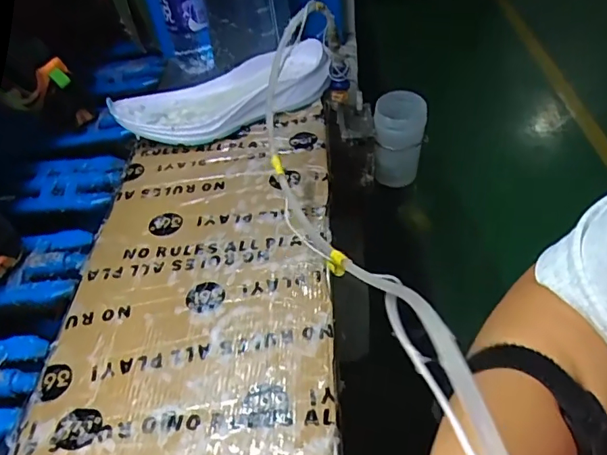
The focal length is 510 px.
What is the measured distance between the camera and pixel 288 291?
17.24 inches

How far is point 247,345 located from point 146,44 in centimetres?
61.5

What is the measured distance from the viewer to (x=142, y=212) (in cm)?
53.3

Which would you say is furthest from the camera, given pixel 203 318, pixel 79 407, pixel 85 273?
pixel 85 273

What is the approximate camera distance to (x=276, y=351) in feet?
1.310

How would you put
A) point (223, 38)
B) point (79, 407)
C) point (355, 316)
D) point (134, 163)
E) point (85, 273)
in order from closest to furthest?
point (79, 407), point (85, 273), point (134, 163), point (223, 38), point (355, 316)

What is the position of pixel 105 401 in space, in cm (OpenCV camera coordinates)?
(-14.9, 13.1, 38.4)

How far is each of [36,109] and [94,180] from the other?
6.30 inches

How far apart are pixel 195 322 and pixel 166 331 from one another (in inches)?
0.97

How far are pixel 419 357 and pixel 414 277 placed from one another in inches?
34.27

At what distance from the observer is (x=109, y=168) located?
680mm

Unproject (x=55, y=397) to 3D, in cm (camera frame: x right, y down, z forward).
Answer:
(-19.0, 13.1, 39.2)

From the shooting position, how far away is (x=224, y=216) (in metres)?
0.516

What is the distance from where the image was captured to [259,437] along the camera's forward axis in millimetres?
352

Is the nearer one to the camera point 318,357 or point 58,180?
point 318,357

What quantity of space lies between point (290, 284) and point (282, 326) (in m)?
0.043

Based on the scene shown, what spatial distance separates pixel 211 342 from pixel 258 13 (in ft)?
1.440

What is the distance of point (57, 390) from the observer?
1.298ft

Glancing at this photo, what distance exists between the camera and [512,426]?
22.0cm

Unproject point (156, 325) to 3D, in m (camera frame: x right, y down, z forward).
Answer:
(-0.124, 0.083, 0.429)

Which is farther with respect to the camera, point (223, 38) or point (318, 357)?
point (223, 38)

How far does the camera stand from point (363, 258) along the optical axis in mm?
1004

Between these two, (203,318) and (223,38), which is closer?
(203,318)
